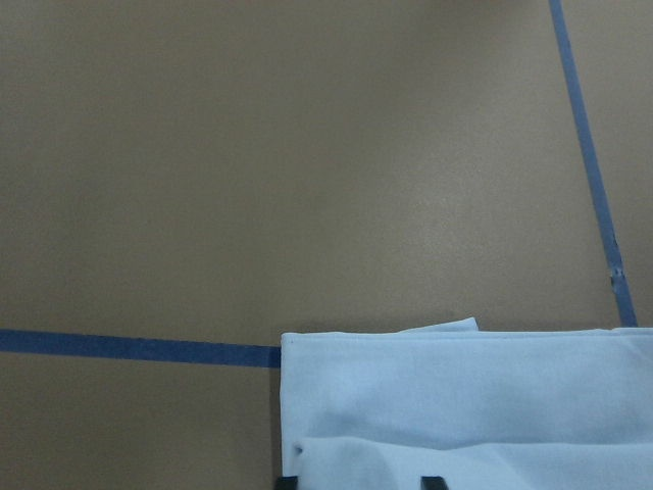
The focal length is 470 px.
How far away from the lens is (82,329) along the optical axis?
21.9 centimetres

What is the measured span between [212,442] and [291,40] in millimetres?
244

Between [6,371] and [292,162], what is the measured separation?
0.171 metres

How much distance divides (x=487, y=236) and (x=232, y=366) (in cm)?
15.7

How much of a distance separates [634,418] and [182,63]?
318 millimetres

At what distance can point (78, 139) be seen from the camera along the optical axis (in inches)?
10.22

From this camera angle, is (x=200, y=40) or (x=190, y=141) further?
(x=200, y=40)

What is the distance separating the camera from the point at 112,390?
210mm

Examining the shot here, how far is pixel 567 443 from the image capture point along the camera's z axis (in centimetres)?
22.7

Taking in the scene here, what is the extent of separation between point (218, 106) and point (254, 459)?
0.193 m

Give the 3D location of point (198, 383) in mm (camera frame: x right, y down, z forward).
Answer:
(-59, 62, 216)

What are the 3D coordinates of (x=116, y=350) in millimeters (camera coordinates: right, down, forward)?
(-96, 47, 217)

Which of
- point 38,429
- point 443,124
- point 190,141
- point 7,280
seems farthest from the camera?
point 443,124

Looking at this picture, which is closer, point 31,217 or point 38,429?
point 38,429

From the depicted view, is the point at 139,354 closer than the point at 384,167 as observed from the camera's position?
Yes

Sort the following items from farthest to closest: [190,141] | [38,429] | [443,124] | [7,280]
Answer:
[443,124], [190,141], [7,280], [38,429]

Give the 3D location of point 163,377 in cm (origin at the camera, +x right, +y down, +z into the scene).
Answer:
(-7.4, 5.9, 21.5)

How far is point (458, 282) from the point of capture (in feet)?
0.838

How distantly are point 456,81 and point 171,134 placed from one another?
0.610ft

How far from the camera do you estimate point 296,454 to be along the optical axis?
0.206 metres

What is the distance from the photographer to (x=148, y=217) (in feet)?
0.808

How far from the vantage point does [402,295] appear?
0.812 feet

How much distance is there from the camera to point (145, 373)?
0.704ft
